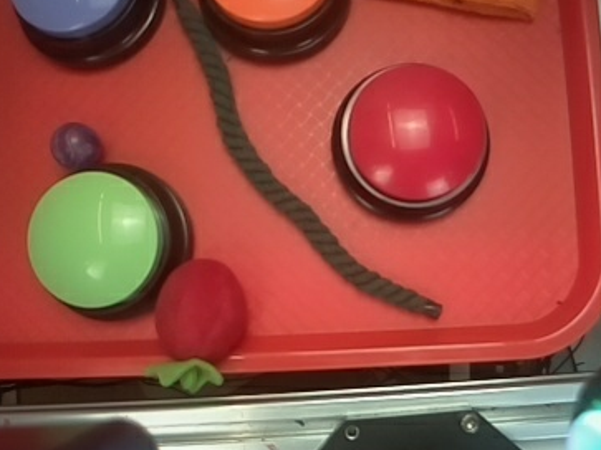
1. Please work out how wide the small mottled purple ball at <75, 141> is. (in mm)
25 mm.
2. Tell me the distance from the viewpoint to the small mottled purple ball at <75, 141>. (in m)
0.283 m.
